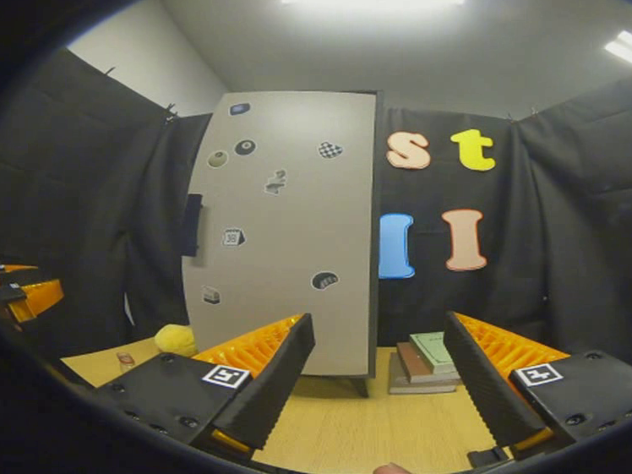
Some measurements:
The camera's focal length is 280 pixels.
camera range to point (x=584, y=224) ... 57.8 cm
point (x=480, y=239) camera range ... 90.2 cm
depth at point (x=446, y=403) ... 46.5 cm
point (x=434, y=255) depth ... 93.1 cm
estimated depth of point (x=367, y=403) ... 52.3 cm
